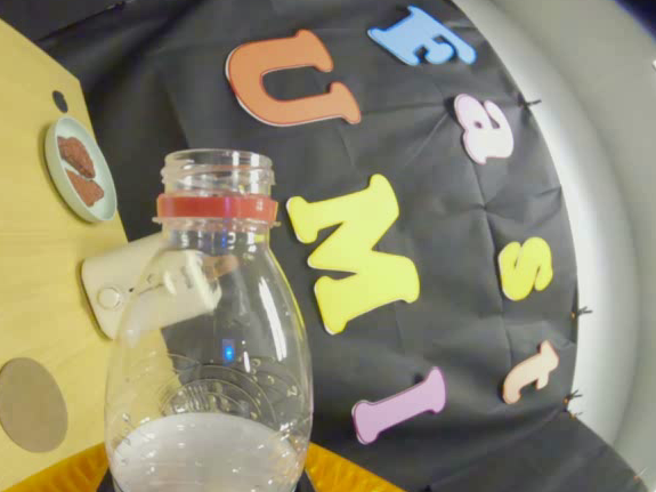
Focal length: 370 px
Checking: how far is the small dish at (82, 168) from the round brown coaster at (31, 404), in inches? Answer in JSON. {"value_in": 19.1}
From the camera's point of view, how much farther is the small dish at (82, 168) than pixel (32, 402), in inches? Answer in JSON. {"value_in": 12.6}
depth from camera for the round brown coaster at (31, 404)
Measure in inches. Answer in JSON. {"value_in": 8.4}
